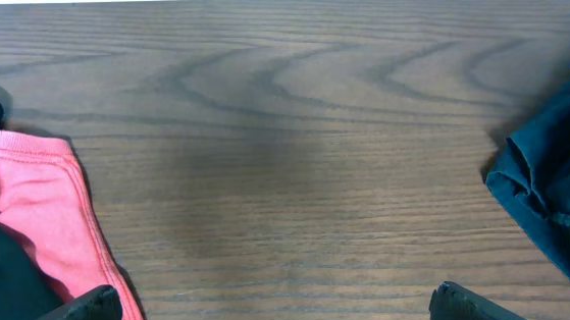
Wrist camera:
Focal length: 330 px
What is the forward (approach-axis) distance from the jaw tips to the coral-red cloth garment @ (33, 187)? 15.1cm.
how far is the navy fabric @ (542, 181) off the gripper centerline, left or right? For the navy fabric @ (542, 181): 22.1cm right.
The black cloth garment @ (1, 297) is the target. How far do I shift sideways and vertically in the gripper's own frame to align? Go 18.1cm left and 8.9cm down.
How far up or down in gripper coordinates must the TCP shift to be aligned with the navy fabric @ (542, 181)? Go 4.6cm down.
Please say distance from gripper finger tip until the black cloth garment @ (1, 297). That's about 22.1cm.
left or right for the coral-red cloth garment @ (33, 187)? The answer is left.
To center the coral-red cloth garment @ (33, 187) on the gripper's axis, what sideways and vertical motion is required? It's 18.5cm left and 3.9cm down.
